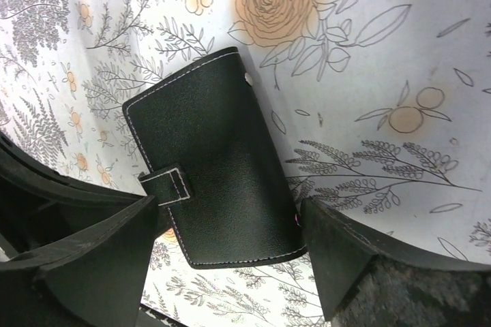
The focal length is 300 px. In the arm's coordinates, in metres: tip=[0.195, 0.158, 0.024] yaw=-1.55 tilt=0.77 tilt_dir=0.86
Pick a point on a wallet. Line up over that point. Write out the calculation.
Wallet: at (215, 183)
Spot straight below the gripper: (230, 203)
Offset right in the picture ≈ -0.009 m
Offset up in the picture ≈ 0.009 m
Picture right, in the arm's axes = (cos(yaw), sin(yaw)) = (cos(-1.55), sin(-1.55)) = (0.021, -1.000)
Picture up, in the arm's axes = (-sin(yaw), cos(yaw)) = (1.000, 0.021)
Move = offset right × picture right + offset up × picture up = -0.009 × (0.021, -1.000) + 0.009 × (1.000, 0.021) = (0.009, 0.009) m
Goal = tip + move = (0.195, 0.158) + (0.009, 0.009) = (0.204, 0.167) m
Length of the move = √(0.009² + 0.009²) = 0.013 m
Lined up before moving (within 0.02 m)? 0.013 < 0.02, so yes
